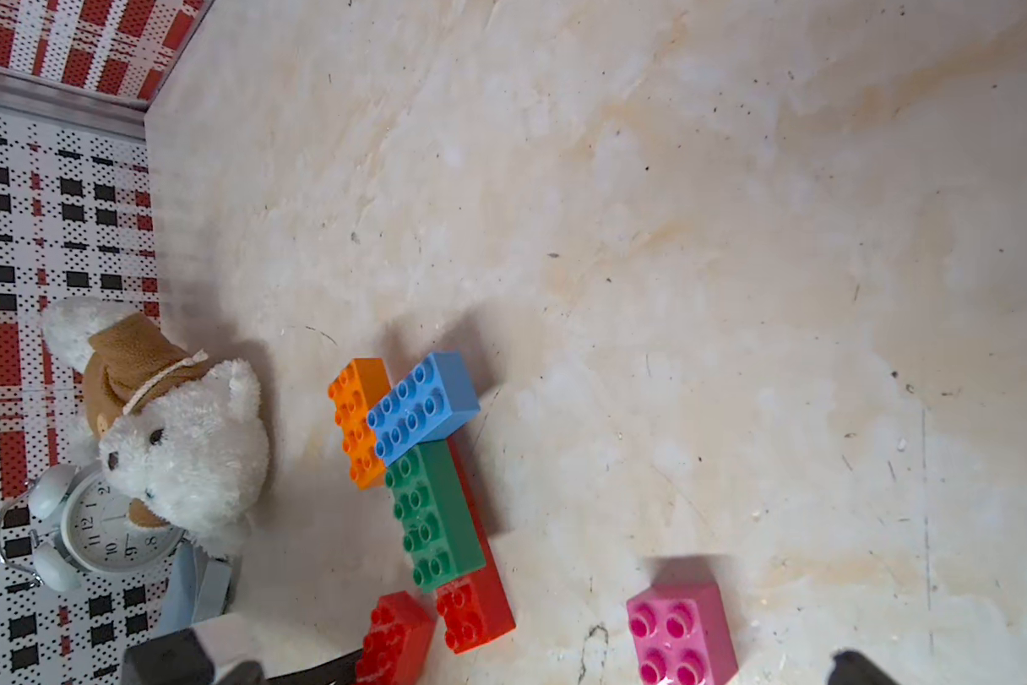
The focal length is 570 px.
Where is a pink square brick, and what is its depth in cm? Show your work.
Pixel: (675, 615)
Opposite edges: (636, 651), (729, 630)
Span in the image = sqrt((729 - 636)^2 + (651 - 630)^2) = 95 px
Actual span: about 3.6 cm
Depth = focal length * actual span / span in the image = 570 * 3.6 / 95 = 21.6 cm
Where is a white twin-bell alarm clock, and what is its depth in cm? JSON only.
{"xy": [84, 527], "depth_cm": 54.6}
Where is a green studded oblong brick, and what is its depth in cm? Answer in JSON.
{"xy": [421, 478], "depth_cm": 28.6}
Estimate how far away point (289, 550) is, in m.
0.47
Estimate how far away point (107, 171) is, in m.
0.73
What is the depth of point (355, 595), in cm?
40.4
